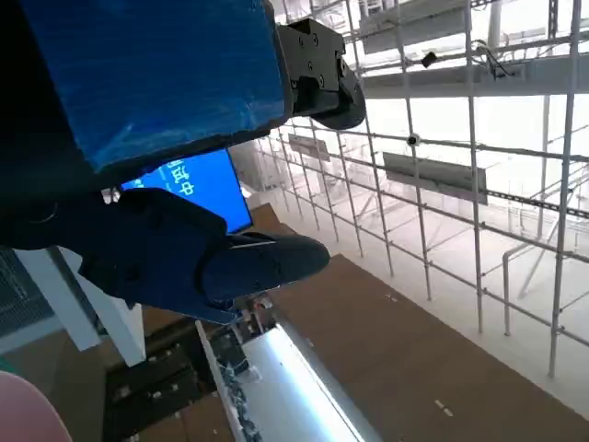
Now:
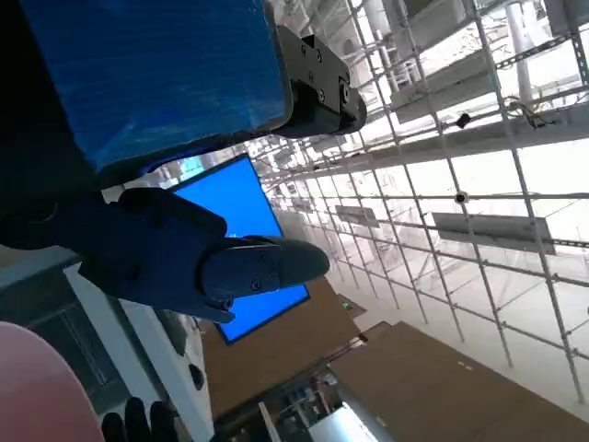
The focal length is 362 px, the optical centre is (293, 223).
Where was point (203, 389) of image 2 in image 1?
[136, 308]
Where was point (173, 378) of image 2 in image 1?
[101, 298]
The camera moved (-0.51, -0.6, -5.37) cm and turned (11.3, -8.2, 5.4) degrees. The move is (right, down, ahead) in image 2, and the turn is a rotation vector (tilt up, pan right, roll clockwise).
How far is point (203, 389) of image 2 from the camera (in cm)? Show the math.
In image 1: (136, 308)
Lens distortion: small
Corrected for the turn = (136, 308) rotated by (-11.3, 8.2, -5.4) degrees = (198, 394)
Disparity in x = 198 - 203 = -5 px, too small to triangulate
Estimated depth ~ 122.1 cm
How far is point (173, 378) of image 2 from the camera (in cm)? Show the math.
In image 1: (101, 298)
Lens distortion: small
Corrected for the turn = (101, 298) rotated by (-11.3, 8.2, -5.4) degrees = (164, 385)
Disparity in x = 164 - 173 = -9 px, too small to triangulate
Estimated depth ~ 98.9 cm
